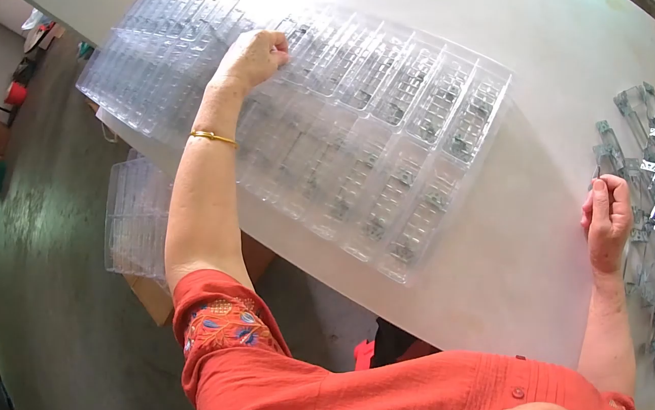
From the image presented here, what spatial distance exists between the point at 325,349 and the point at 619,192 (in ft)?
3.61

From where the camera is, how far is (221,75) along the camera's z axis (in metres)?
0.35

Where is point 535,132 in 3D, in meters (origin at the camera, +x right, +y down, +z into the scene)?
(0.313, -0.114, 0.387)

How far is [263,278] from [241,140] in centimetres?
82.6

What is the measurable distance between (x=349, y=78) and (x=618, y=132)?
473 millimetres

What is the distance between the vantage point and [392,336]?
0.55 metres

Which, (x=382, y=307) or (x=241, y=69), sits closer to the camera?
(x=241, y=69)

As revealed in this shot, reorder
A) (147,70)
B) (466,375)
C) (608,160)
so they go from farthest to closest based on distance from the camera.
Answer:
(147,70) → (608,160) → (466,375)

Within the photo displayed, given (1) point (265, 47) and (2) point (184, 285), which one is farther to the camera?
(1) point (265, 47)

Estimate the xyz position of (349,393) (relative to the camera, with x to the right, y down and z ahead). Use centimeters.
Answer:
(1.5, 15.2, 21.8)

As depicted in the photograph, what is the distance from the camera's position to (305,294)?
1.14 meters

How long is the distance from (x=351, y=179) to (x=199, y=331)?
281mm

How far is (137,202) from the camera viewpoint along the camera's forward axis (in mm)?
789

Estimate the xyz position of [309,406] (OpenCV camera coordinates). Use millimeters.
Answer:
(-17, 153, 201)

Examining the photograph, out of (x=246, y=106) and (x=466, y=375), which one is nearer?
(x=466, y=375)

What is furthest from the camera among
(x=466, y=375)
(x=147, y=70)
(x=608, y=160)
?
(x=147, y=70)

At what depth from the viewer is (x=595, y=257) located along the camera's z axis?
11.59 inches

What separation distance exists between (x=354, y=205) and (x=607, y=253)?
0.36 m

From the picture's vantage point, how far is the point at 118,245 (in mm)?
795

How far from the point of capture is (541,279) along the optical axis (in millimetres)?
360

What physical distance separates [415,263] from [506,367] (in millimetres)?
188

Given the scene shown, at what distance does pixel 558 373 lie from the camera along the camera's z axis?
0.723 feet

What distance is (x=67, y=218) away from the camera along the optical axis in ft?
5.59
